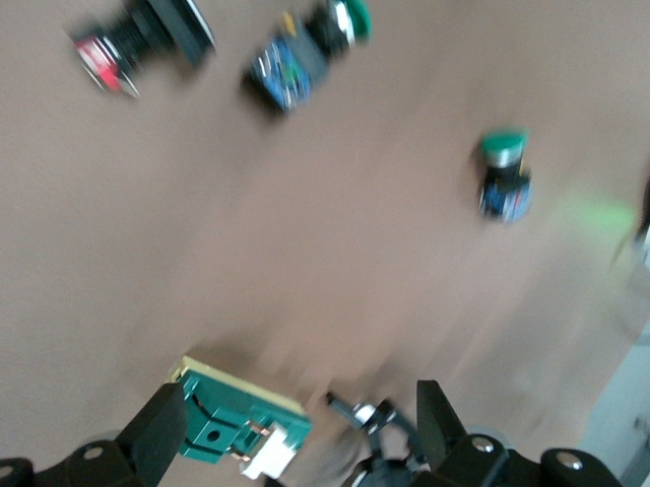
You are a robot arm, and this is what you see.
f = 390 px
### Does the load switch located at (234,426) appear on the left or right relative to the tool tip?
With the gripper as reference, the load switch located at (234,426) sits to the left.

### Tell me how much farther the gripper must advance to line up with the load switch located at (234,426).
In the gripper's forward direction, the gap from the tips to the load switch located at (234,426) measures 9.6 cm.

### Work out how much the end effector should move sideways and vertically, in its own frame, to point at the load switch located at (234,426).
Aligning the claw with the load switch located at (234,426) in gripper coordinates takes 5.2 cm to the left and 7.6 cm down.

